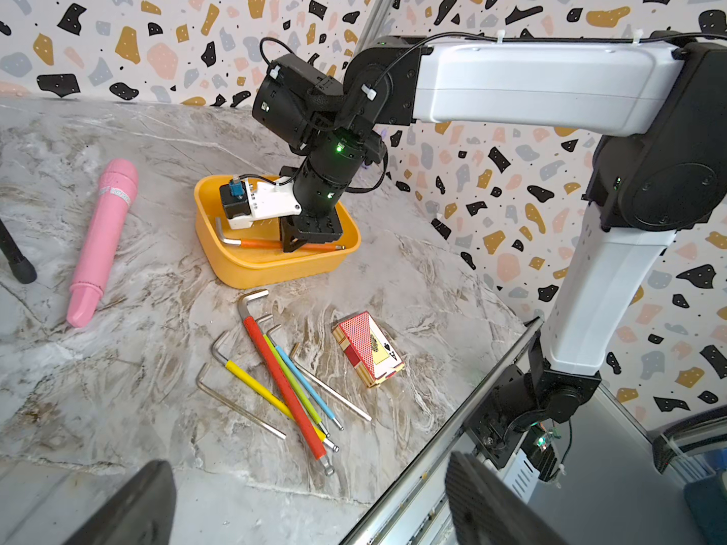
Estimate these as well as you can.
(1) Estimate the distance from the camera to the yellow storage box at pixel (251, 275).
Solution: 43 cm.
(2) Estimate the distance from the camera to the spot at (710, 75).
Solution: 27 cm.
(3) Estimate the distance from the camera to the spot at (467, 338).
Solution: 65 cm.
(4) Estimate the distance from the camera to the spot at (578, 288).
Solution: 42 cm.
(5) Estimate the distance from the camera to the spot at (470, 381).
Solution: 58 cm.
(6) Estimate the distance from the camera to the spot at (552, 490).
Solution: 54 cm.
